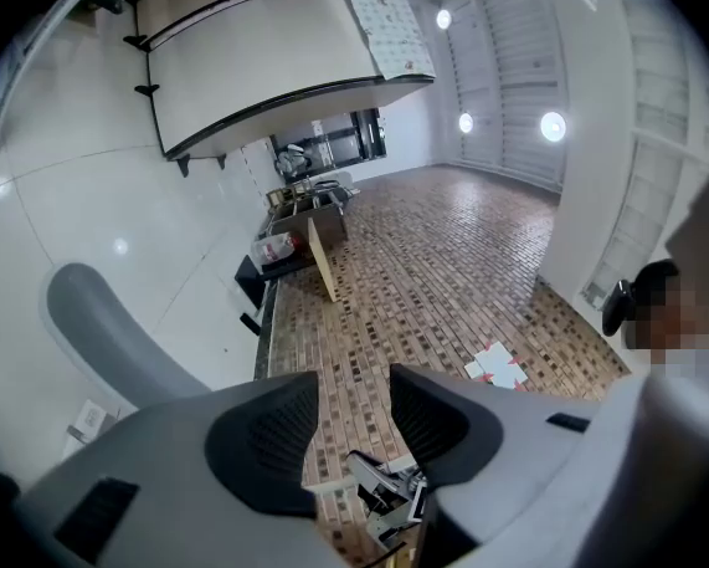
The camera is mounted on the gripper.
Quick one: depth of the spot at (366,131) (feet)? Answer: 15.1 ft
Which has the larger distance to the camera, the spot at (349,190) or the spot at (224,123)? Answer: The spot at (349,190)
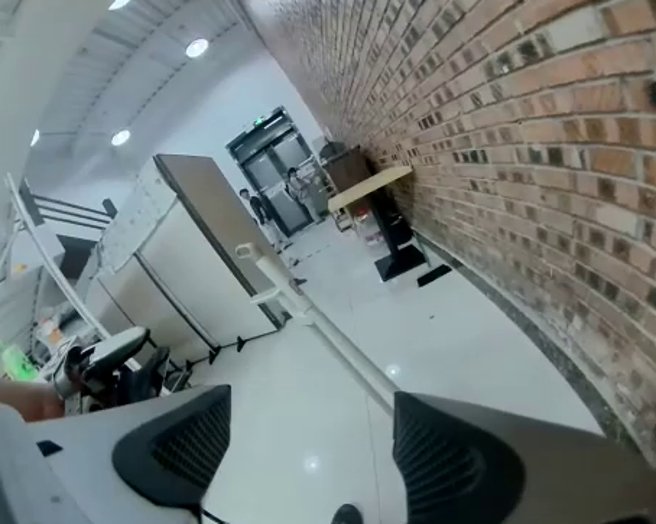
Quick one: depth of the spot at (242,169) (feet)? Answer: 18.8 ft
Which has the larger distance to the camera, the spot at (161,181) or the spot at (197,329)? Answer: The spot at (197,329)
